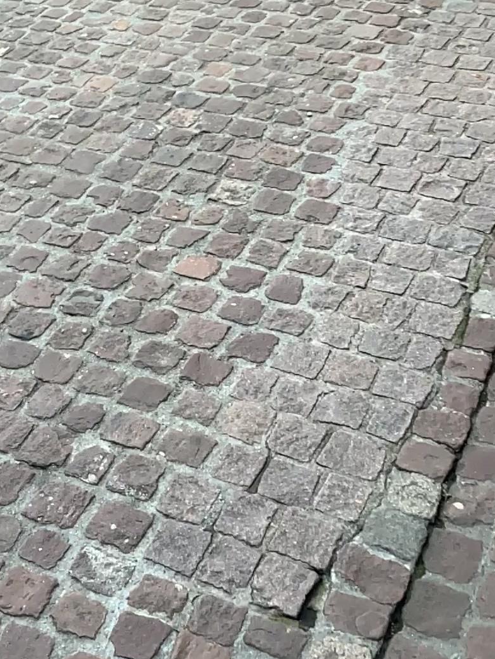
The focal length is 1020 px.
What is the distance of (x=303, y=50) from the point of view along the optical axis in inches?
131

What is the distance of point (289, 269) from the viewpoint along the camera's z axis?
2411mm

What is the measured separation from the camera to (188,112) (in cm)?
304

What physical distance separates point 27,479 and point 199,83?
1677mm

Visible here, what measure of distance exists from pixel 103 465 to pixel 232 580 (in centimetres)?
36

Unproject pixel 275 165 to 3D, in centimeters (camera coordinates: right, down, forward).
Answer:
(8, -45, 278)

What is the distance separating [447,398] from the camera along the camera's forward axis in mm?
2052

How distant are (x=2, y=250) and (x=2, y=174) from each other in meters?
0.38

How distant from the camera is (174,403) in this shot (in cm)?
206

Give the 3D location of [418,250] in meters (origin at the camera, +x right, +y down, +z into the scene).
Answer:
(0.41, -0.19, 2.45)

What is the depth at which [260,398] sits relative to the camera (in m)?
2.07

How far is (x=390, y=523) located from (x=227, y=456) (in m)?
0.33

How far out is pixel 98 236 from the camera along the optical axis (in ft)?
8.38

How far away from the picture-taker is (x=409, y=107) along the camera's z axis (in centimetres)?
299

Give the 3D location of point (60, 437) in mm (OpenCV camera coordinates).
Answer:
(-367, 210, 1999)

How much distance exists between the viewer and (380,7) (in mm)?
3596
